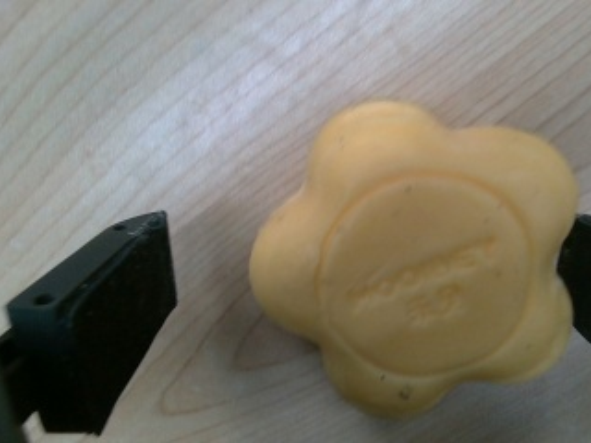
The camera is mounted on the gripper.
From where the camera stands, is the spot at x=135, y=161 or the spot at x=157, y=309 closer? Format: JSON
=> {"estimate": "spot at x=157, y=309"}
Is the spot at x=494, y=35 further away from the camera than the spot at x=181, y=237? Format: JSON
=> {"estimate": false}
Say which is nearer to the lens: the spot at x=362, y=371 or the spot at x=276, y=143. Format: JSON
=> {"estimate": "spot at x=362, y=371"}
